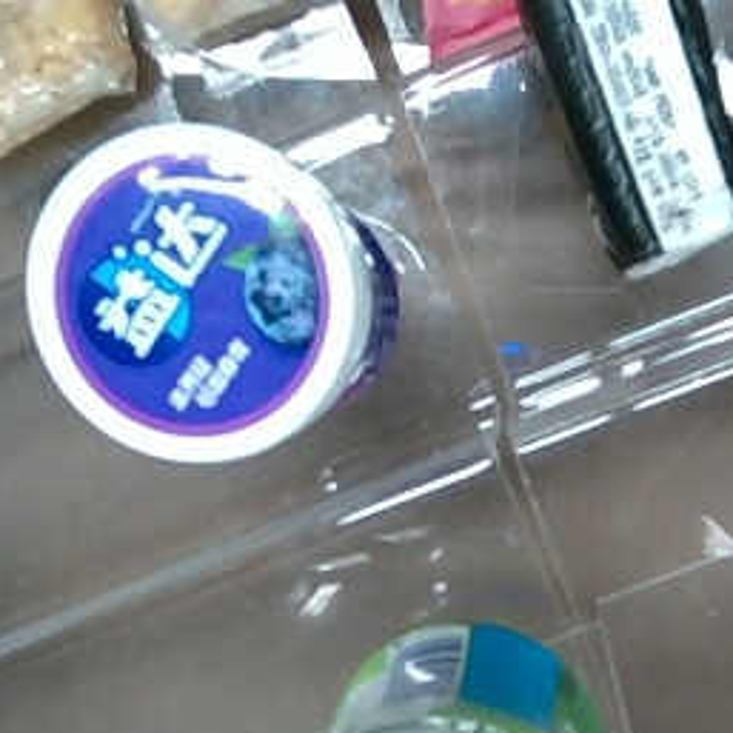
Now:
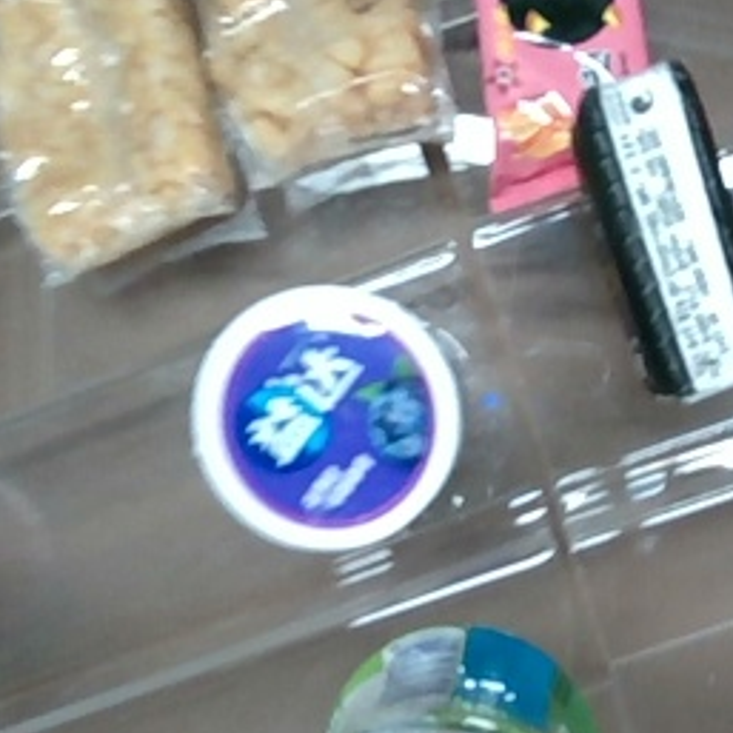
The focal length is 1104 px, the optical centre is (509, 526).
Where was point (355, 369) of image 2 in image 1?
[218, 230]
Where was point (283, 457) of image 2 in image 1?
[141, 346]
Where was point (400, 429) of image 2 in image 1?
[282, 304]
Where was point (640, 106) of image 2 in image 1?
out of view
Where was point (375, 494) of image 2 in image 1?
[257, 389]
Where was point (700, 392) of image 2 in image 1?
[669, 253]
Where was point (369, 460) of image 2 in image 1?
[245, 346]
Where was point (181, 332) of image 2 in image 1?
hidden
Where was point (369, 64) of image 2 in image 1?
out of view
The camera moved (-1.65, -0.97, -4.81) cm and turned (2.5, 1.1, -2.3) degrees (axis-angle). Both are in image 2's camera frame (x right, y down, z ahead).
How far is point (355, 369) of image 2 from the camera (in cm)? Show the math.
Match in image 1: (218, 230)
Lens distortion: small
Corrected for the turn = (218, 230) rotated by (-2.5, -1.1, 2.3) degrees = (210, 268)
Shift in x = 210 - 355 = -145 px
Pixels from centre = 210 - 509 = -299 px
Depth = (focal length × move right - pixels from centre × move ahead) / shift = (1104 × (-1.65) - (-299) × (-4.81)) / (-145) = (-1821.6 - 1438.19) / (-145) = -3259.79 / (-145) = 22.5 cm
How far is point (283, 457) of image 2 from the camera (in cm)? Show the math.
Match in image 1: (141, 346)
Lens distortion: small
Corrected for the turn = (141, 346) rotated by (-2.5, -1.1, 2.3) degrees = (126, 379)
Shift in x = 126 - 283 = -157 px
Pixels from centre = 126 - 509 = -383 px
Depth = (focal length × move right - pixels from centre × move ahead) / shift = (1104 × (-1.65) - (-383) × (-4.81)) / (-157) = (-1821.6 - 1842.23) / (-157) = -3663.83 / (-157) = 23.3 cm
